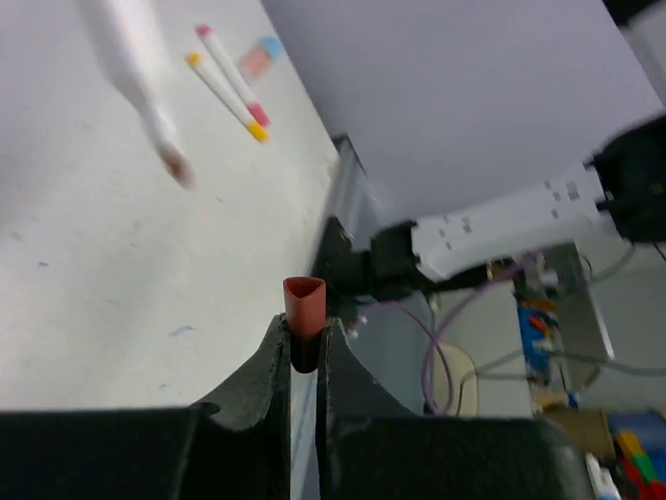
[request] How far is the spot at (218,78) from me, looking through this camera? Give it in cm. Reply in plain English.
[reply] The estimated depth of the spot at (218,78) from the camera is 42.9 centimeters.
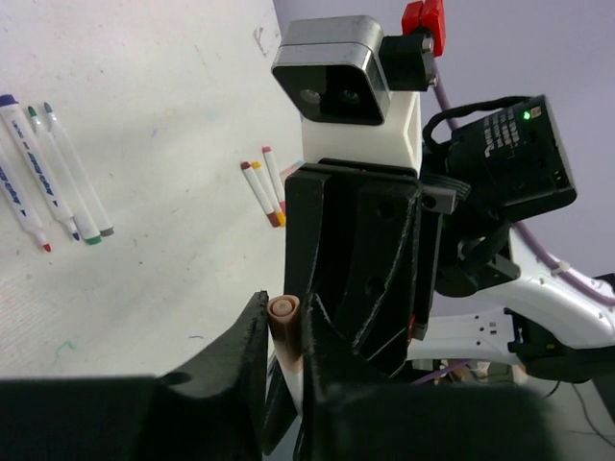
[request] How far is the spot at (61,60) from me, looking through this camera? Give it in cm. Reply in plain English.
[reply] The estimated depth of the spot at (61,60) from the camera is 29.9 centimeters.
